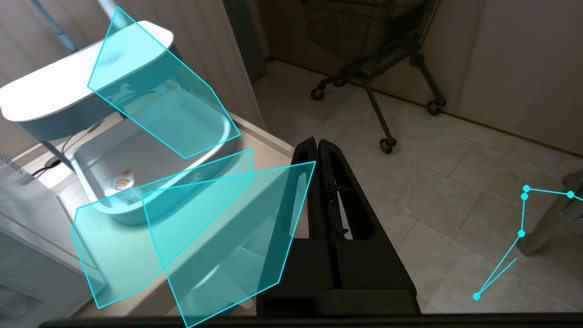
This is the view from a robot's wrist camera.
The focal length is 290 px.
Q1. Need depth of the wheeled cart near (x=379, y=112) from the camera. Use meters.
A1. 1.75 m

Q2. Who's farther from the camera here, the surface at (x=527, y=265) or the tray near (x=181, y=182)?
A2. the surface at (x=527, y=265)

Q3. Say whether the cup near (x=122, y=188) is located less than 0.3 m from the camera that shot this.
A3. nope

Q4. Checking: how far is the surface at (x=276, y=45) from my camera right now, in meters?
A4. 2.61 m

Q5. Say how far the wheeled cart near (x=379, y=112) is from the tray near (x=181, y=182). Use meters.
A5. 1.40 m

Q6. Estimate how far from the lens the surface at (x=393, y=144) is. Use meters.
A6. 1.80 m

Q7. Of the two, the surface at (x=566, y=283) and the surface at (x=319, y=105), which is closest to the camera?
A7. the surface at (x=566, y=283)

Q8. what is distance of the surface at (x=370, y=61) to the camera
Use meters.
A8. 1.66 m

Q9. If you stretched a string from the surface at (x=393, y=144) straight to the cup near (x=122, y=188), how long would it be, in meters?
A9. 1.54 m

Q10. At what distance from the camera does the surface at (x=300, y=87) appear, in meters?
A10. 2.41 m

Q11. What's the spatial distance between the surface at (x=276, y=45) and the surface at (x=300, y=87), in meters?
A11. 0.52 m

